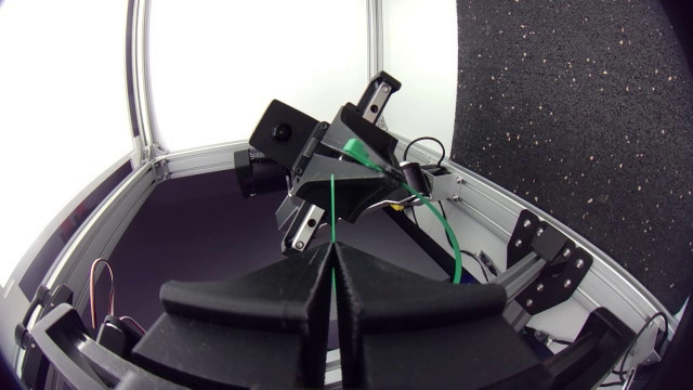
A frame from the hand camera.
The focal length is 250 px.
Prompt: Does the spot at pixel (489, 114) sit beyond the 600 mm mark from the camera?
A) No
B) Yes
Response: A)

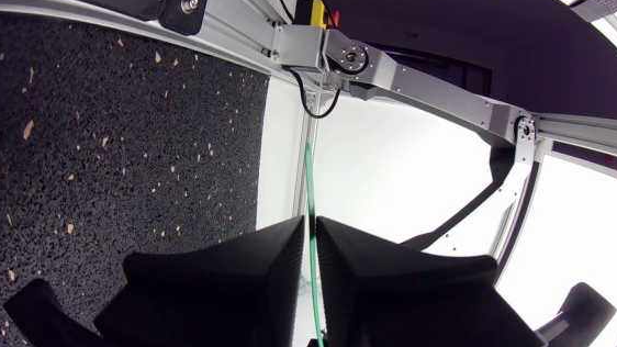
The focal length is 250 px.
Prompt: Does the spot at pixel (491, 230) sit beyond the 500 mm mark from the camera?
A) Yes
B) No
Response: A)

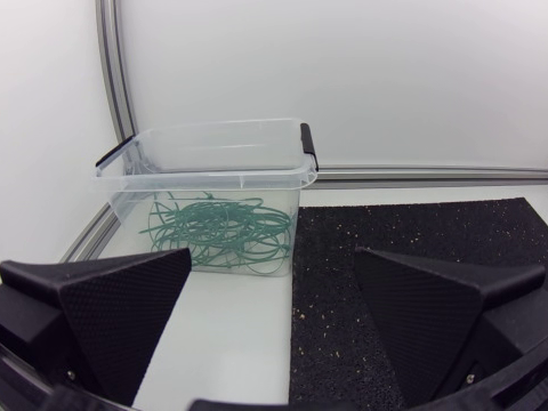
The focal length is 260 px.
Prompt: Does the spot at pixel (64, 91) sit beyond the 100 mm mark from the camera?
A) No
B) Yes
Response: B)

